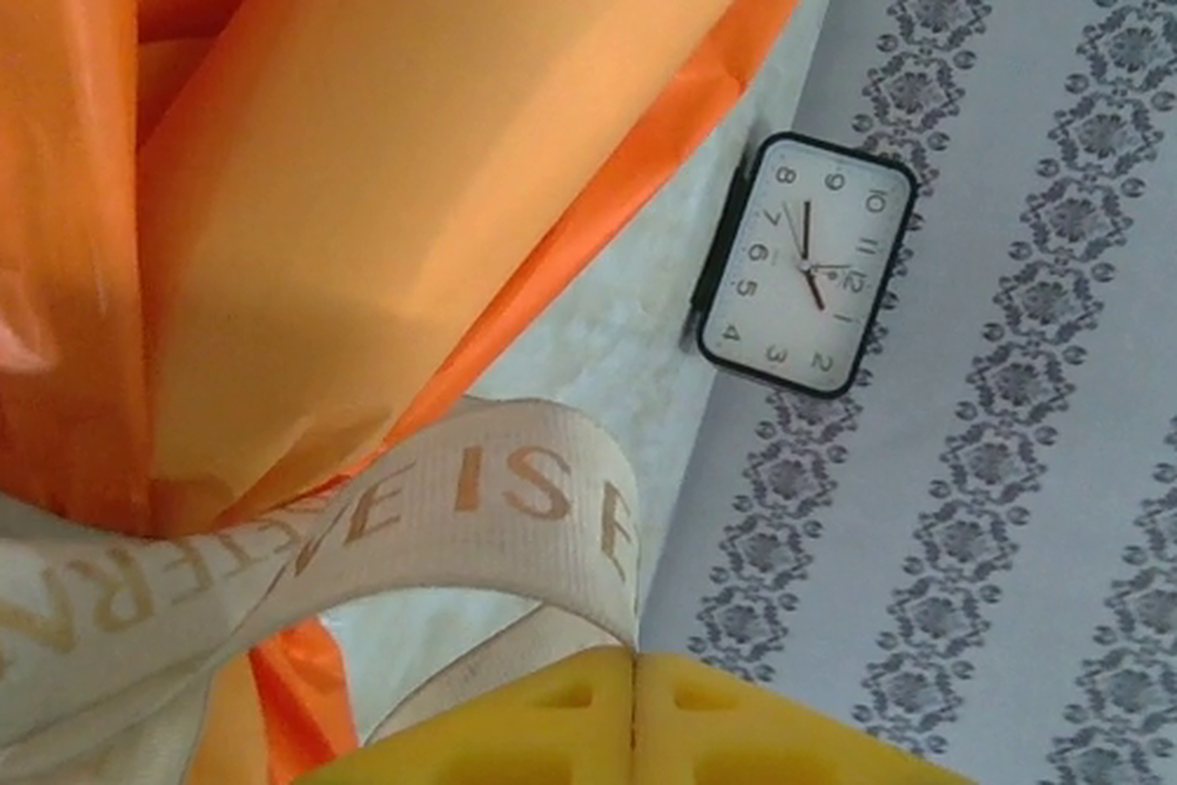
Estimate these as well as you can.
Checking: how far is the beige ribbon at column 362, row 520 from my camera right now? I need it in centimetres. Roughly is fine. about 10 centimetres
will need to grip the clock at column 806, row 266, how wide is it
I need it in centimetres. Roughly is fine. about 10 centimetres
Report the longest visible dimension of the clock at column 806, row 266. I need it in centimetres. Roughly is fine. about 15 centimetres
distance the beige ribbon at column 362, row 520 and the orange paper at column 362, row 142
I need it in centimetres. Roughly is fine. about 4 centimetres
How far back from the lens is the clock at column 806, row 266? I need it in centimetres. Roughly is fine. about 54 centimetres
